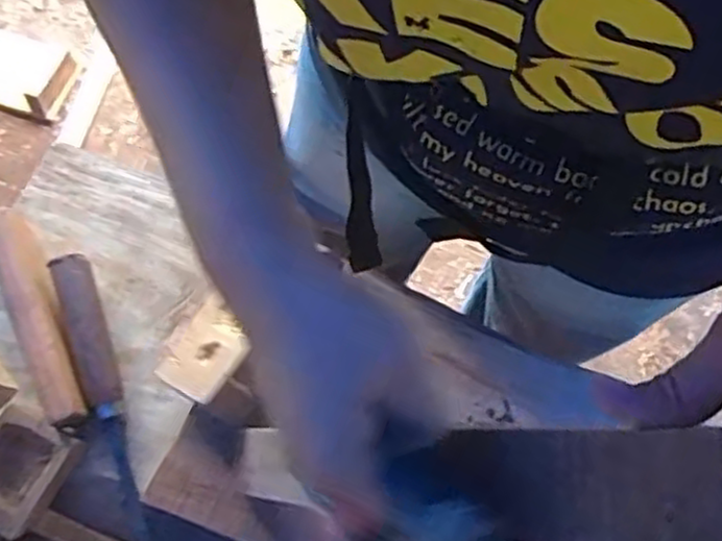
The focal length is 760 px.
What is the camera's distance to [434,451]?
312mm

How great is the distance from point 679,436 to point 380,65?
15.5cm

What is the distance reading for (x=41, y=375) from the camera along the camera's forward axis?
1.879ft

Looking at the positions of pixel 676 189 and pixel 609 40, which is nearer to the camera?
pixel 609 40

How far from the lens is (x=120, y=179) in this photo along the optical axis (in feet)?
2.213

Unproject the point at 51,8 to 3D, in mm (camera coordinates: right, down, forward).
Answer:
(-633, -535, 1558)

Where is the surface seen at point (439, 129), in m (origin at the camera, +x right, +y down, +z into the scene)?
(0.038, -0.067, 0.364)

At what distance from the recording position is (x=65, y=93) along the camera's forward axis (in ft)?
4.773

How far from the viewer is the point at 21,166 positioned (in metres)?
1.433

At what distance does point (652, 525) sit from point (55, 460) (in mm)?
459

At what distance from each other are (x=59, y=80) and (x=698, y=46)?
4.840ft

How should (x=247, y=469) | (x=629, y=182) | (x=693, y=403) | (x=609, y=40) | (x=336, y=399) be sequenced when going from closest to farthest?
(x=609, y=40) → (x=693, y=403) → (x=336, y=399) → (x=629, y=182) → (x=247, y=469)

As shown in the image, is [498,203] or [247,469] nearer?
[498,203]

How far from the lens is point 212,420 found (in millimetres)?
584

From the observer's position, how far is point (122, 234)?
0.656 metres

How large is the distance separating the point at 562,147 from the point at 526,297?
292mm

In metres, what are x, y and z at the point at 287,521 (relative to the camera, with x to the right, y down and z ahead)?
(-0.057, 0.193, 0.577)

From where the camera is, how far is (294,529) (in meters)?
0.578

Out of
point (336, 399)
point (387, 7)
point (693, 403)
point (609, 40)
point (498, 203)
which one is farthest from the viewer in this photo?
point (498, 203)

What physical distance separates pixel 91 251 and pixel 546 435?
0.474 metres

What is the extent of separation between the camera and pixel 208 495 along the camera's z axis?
22.44 inches

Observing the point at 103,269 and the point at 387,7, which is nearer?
the point at 387,7

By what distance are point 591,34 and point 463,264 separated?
1.158m
